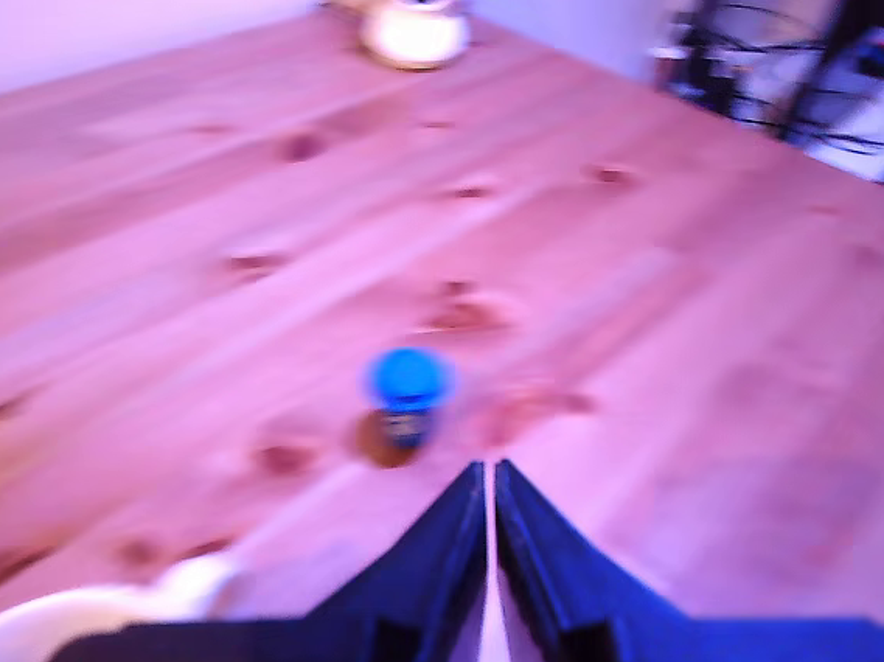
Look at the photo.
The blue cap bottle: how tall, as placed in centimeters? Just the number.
4.2
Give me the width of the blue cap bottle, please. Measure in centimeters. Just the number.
2.8
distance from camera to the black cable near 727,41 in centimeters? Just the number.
139.3
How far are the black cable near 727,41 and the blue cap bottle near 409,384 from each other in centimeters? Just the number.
135.2
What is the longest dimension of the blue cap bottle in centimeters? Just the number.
4.8
